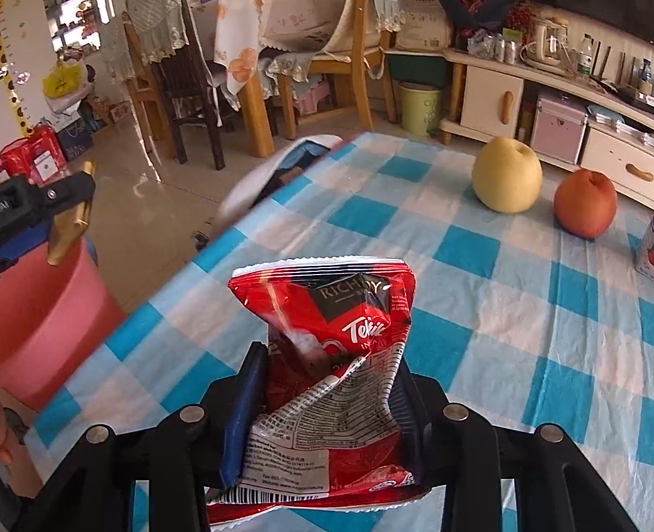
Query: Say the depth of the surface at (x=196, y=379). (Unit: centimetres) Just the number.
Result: 21.7
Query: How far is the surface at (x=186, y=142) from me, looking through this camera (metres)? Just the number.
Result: 1.779
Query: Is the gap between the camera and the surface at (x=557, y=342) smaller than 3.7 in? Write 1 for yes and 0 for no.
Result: 0
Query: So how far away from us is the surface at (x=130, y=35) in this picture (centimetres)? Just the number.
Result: 107.0
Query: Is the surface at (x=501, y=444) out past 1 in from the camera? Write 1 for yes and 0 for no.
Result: 1
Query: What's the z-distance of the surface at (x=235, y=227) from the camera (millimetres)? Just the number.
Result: 325
